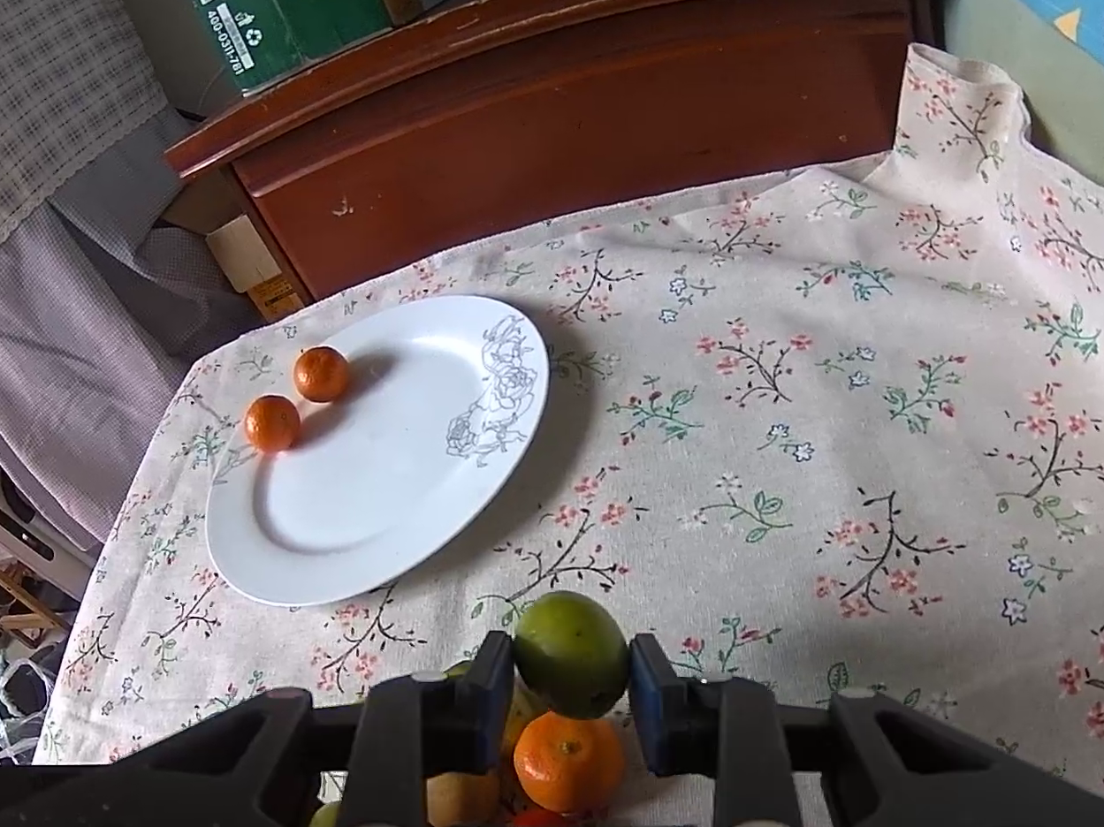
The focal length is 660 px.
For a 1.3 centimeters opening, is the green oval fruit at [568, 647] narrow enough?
No
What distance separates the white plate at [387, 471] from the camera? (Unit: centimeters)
31.7 centimeters
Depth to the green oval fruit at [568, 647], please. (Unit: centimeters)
13.6 centimeters
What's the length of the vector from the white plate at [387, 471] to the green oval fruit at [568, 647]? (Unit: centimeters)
20.6 centimeters
